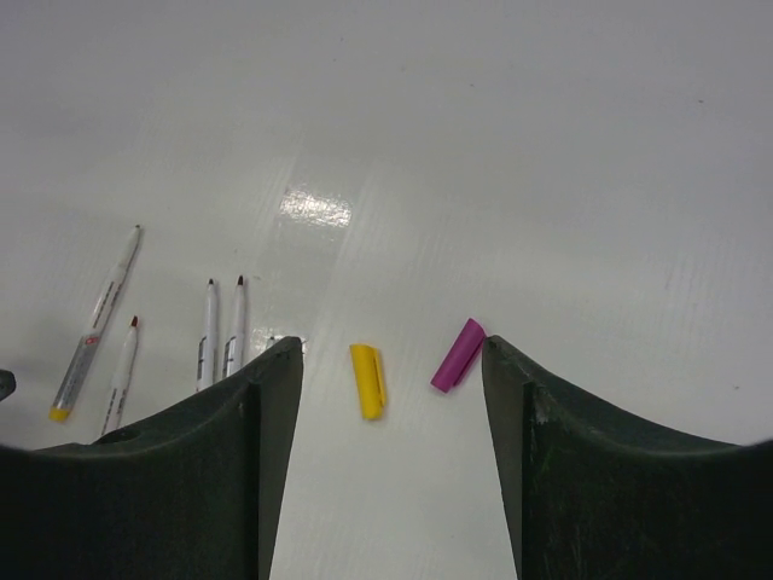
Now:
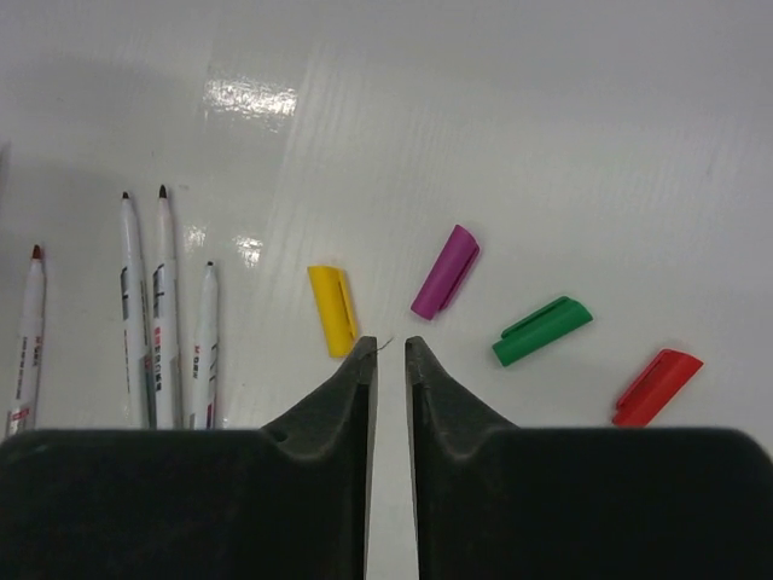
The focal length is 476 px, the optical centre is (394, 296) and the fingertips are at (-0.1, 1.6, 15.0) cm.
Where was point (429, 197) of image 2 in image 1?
[449, 296]
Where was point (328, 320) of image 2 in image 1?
[363, 388]
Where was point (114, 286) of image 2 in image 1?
[191, 353]
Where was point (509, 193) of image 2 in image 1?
[511, 296]
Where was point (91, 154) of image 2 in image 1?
[188, 250]
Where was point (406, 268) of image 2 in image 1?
[428, 350]
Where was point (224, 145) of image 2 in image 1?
[291, 248]
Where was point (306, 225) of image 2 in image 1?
[350, 313]
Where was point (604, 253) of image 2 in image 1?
[587, 345]
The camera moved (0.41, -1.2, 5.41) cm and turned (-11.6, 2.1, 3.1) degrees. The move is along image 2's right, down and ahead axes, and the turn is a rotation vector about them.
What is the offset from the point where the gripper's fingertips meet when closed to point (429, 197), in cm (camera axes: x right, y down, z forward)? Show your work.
In image 1: (449, 296)
Lens distortion: small
Corrected for the turn = (449, 296) rotated by (11.6, -2.1, -3.1) degrees = (430, 196)
Disparity in x = 430 − 429 = 1 px, too small to triangulate
Depth ≈ 21.1 cm
Right of the camera = (x − centre x) × depth ÷ focal length = (429 − 394) × 21.1 ÷ 476 = 1.6 cm
Down from the camera = (y − centre y) × depth ÷ focal length = (197 − 296) × 21.1 ÷ 476 = -4.4 cm
Offset = (right, down, depth) − fingertips = (1.6, -4.4, 21.1) − (-0.1, 1.6, 15.0) = (1.7, -6.0, 6.1) cm
Is that point where the fingertips would close? no
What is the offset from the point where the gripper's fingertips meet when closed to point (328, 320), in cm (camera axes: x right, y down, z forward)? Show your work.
In image 1: (363, 388)
Lens distortion: small
Corrected for the turn = (363, 388) rotated by (11.6, -2.1, -3.1) degrees = (348, 293)
Disparity in y = 293 − 320 = -27 px
Pixels from centre = 293 − 296 = -3 px
Depth = (focal length × move down − pixels from centre × move ahead) ÷ disparity = (476 × (-1.2) − (-3) × 5.41) ÷ (-27) = (-571.2 − (-16.23)) ÷ (-27) = -554.97 ÷ (-27) = 20.6 cm
Right of the camera = (x − centre x) × depth ÷ focal length = (328 − 394) × 20.6 ÷ 476 = -2.9 cm
Down from the camera = (y − centre y) × depth ÷ focal length = (320 − 296) × 20.6 ÷ 476 = 1.0 cm
Offset = (right, down, depth) − fingertips = (-2.9, 1.0, 20.6) − (-0.1, 1.6, 15.0) = (-2.8, -0.6, 5.6) cm
Is that point where the fingertips would close? no
